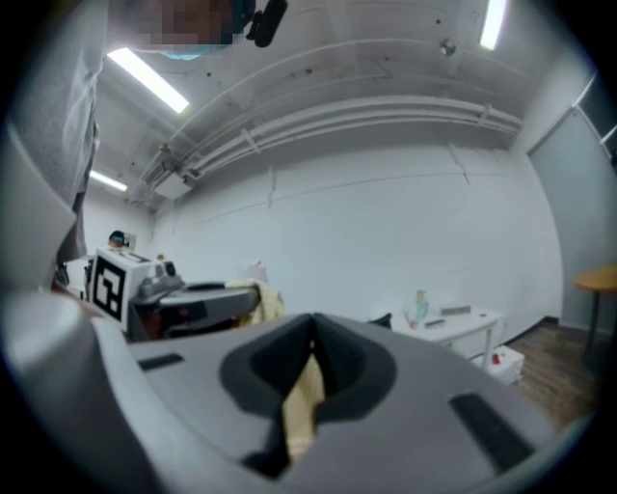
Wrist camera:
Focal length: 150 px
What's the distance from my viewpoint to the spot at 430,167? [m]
It's 1.332 metres away.
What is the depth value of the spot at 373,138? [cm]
Looks like 164.5 centimetres.
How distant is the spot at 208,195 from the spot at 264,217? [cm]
It's about 165.6 centimetres.
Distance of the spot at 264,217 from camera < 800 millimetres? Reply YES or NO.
NO
